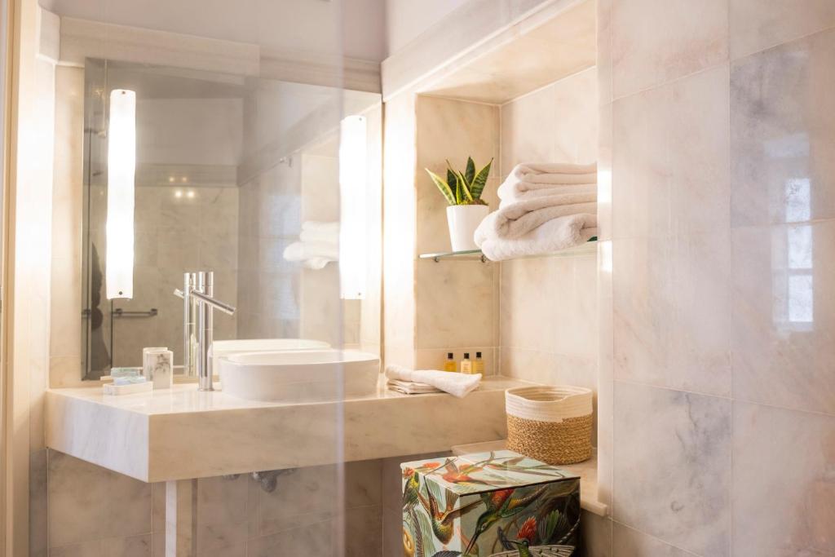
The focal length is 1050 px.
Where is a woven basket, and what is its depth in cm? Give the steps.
Location: (550, 422)
Edge pixels: (505, 408), (590, 437)
Span in the image = √((590 − 505)² + (437 − 408)²) = 90 px
Physical span ≈ 22.3 cm
Distance = focal length × physical span / span in the image = 1050 × 22.3 / 90 = 260.2 cm
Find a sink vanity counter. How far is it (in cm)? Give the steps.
Location: (261, 430)
Edge pixels: (46, 433), (505, 420)
Span in the image = √((505 − 46)² + (433 − 420)²) = 459 px
Physical span ≈ 117.3 cm
Distance = focal length × physical span / span in the image = 1050 × 117.3 / 459 = 268.3 cm
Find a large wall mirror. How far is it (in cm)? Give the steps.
Location: (228, 209)
Edge pixels: (85, 199), (378, 221)
Span in the image = √((378 − 85)² + (221 − 199)²) = 294 px
Physical span ≈ 82.1 cm
Distance = focal length × physical span / span in the image = 1050 × 82.1 / 294 = 293.2 cm
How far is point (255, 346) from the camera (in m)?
2.944
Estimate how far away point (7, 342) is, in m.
2.759
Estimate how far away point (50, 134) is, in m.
2.905
